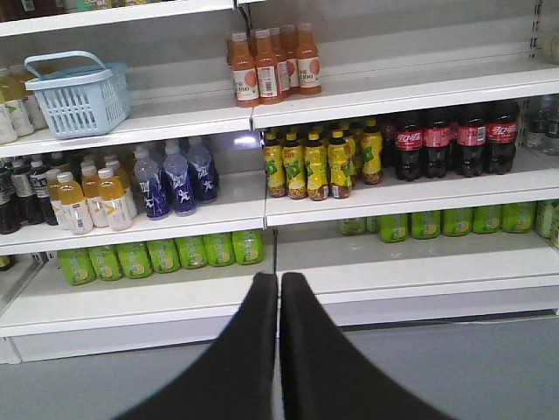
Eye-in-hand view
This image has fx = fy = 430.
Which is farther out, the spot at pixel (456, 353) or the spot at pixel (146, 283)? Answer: The spot at pixel (146, 283) is further away.
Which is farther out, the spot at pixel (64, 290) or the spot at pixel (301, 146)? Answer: The spot at pixel (64, 290) is further away.
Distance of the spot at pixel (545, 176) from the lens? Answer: I'd say 1.26 m.
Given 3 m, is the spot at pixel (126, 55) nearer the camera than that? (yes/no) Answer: yes
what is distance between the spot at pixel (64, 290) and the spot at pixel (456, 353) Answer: About 1.28 m apart.
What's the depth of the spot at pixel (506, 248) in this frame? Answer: Close to 1.39 m.
